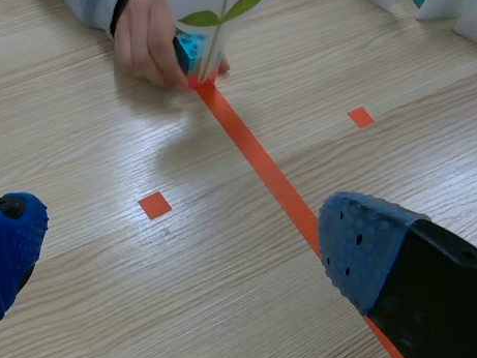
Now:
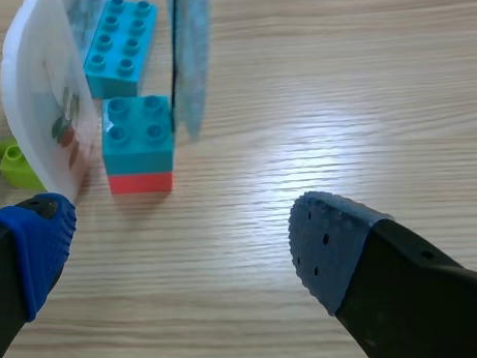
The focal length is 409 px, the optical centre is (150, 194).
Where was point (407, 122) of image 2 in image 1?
[56, 152]
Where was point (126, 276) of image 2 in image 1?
out of view
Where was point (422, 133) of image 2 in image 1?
[66, 156]
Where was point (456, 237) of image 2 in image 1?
[89, 217]
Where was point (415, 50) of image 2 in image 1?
[59, 99]
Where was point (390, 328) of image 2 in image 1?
on the gripper
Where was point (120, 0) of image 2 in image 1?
out of view
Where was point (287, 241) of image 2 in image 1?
out of view
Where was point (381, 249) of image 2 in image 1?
on the gripper
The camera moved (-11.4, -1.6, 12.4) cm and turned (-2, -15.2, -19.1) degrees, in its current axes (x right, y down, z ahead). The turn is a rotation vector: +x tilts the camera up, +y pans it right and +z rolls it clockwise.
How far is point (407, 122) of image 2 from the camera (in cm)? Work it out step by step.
In image 1: (56, 152)
Lens distortion: small
With the camera's turn undone = (56, 152) rotated by (2, 15.2, 19.1) degrees = (185, 128)
Disparity in x = 185 − 407 = -222 px
Pixels from centre = 185 − 150 = 35 px
Depth = (focal length × move right − pixels from centre × move ahead) ÷ disparity = (409 × (-11.4) − 35 × 12.4) ÷ (-222) = (-4662.6 − 434) ÷ (-222) = -5096.6 ÷ (-222) = 23.0 cm
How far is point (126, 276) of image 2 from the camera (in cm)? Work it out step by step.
In image 1: out of view, so can't triangulate
Depth by eye ≈ 19.4 cm
